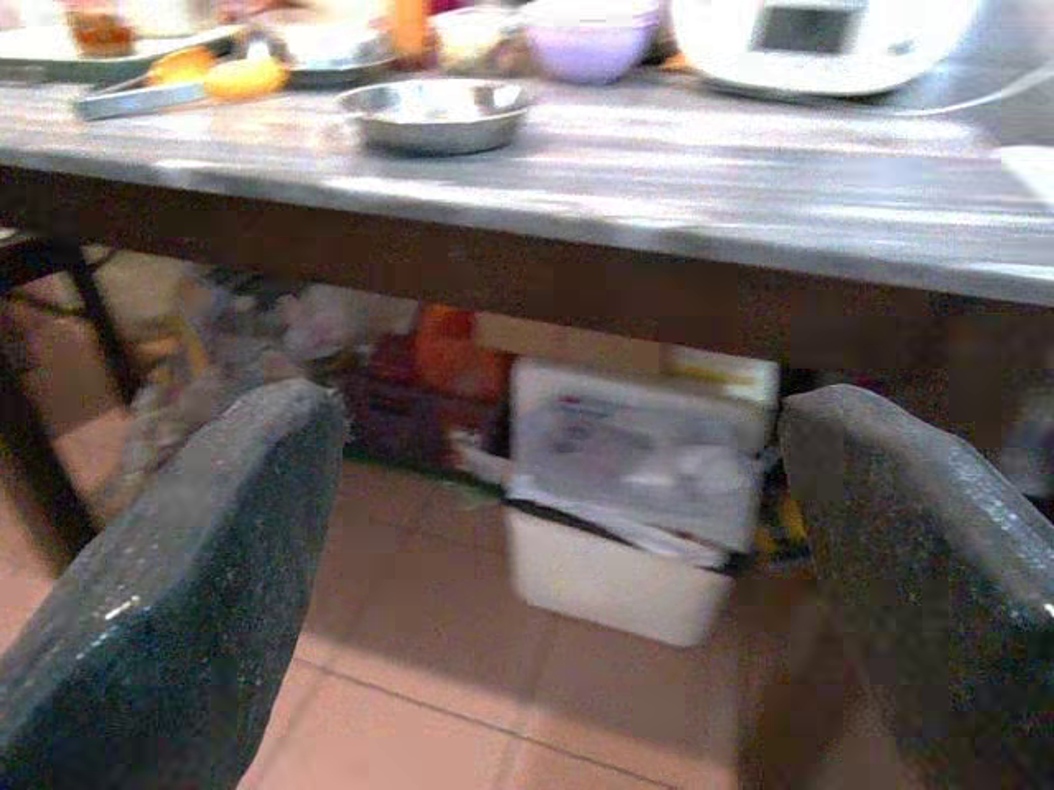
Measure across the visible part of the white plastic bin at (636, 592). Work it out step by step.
True span ≈ 29.6 cm
Edges: (509, 552), (714, 617)
Span in the image = √((714 − 509)² + (617 − 552)²) = 215 px
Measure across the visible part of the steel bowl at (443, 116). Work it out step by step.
True span ≈ 13.2 cm
Edges: (350, 121), (526, 112)
Span in the image = √((526 − 350)² + (121 − 112)²) = 176 px
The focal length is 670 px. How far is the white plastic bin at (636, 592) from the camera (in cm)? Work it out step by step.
Distance = focal length × true span ÷ span in the image = 670 × 29.6 ÷ 215 = 92.2 cm
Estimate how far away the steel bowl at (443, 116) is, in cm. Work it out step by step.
Distance = focal length × true span ÷ span in the image = 670 × 13.2 ÷ 176 = 50.2 cm
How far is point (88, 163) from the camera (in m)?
0.483
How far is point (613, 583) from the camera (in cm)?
90.3
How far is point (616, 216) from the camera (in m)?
0.402
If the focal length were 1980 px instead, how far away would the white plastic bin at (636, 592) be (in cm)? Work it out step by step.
Distance = focal length × true span ÷ span in the image = 1980 × 29.6 ÷ 215 = 272.6 cm
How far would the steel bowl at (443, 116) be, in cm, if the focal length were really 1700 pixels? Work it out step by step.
Distance = focal length × true span ÷ span in the image = 1700 × 13.2 ÷ 176 = 127.5 cm
